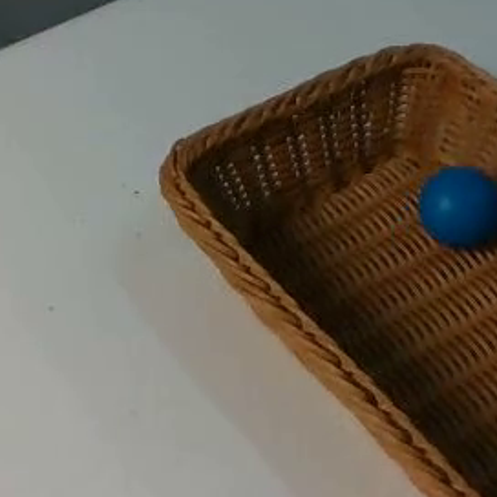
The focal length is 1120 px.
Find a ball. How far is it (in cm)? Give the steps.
Position in the image: (463, 205)
Edge pixels: (462, 167), (462, 247)
Apparent size = 247 - 167 = 80 px
Physical size: about 4.4 cm
Depth = focal length * physical size / apparent size = 1120 * 4.4 / 80 = 61.6 cm
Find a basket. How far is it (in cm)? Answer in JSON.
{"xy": [293, 318], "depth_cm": 52.4}
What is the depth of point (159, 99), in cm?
71.6
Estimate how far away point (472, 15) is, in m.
0.769
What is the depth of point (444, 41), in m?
0.751
